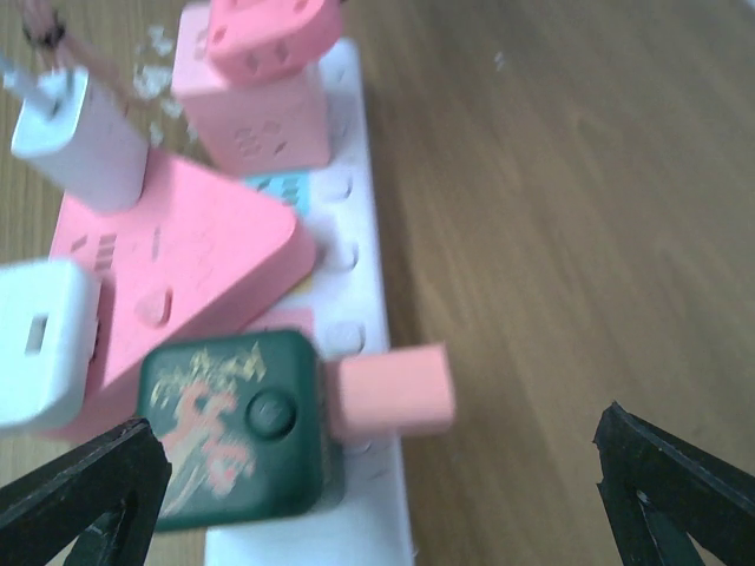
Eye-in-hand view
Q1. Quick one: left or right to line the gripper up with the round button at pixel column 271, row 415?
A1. left

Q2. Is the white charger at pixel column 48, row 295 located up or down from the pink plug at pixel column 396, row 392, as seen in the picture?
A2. up

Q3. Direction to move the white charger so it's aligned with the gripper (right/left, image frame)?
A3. right

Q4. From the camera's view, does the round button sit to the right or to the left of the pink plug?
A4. left

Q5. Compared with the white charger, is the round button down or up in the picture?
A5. down

